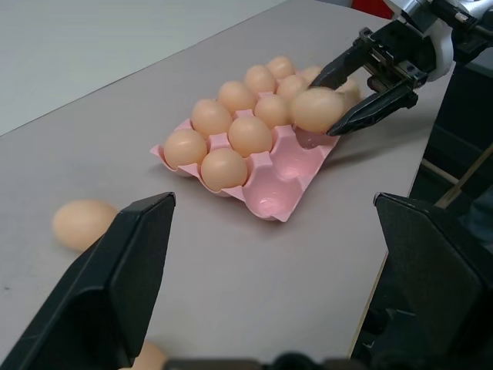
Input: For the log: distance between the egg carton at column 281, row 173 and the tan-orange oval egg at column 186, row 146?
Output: ~8.8 cm
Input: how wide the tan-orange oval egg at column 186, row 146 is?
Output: Somewhere near 3.6 cm.
